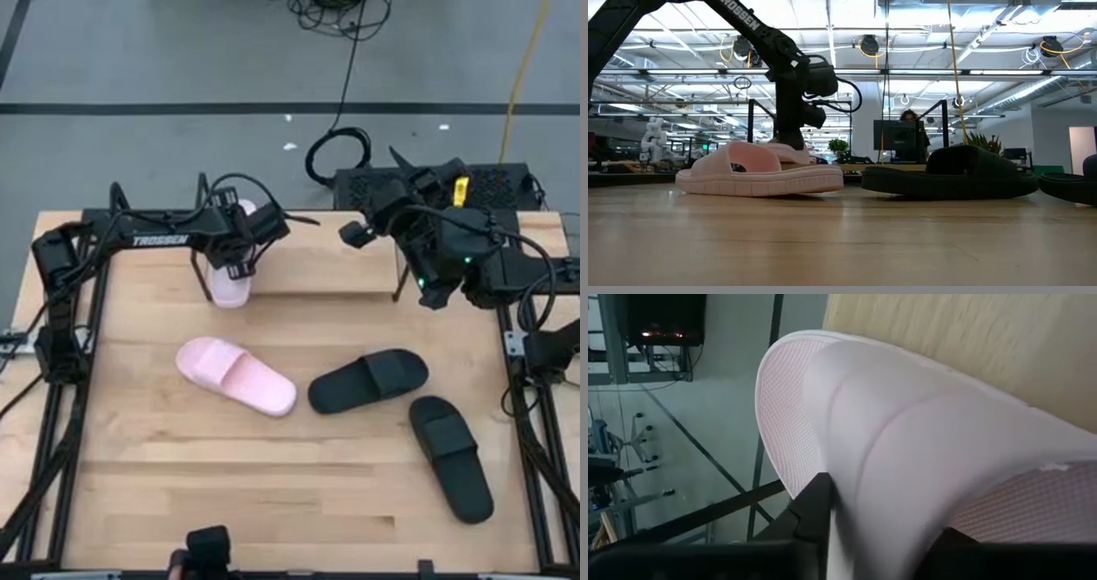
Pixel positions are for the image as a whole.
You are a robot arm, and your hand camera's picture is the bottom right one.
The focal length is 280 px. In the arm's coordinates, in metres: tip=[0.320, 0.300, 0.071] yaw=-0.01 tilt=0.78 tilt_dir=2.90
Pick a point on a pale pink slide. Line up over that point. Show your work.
Pale pink slide: pixel (905, 429)
Where the gripper would land: (885, 472)
Offset right in the picture ≈ 0.026 m
Offset up in the picture ≈ 0.026 m
Picture right, in the arm's axes = (cos(yaw), sin(yaw)) = (cos(-0.01), sin(-0.01)) = (1.000, -0.010)
Picture up, in the arm's axes = (-sin(yaw), cos(yaw)) = (0.010, 1.000)
Move = offset right × picture right + offset up × picture up = 0.026 × (1.000, -0.010) + 0.026 × (0.010, 1.000) = (0.026, 0.026) m
Goal = tip + move = (0.320, 0.300) + (0.026, 0.026) = (0.346, 0.326) m
Distance to move = √(0.026² + 0.026²) = 0.037 m
Lined up before moving (within 0.02 m)? 0.037 ≥ 0.02, so no
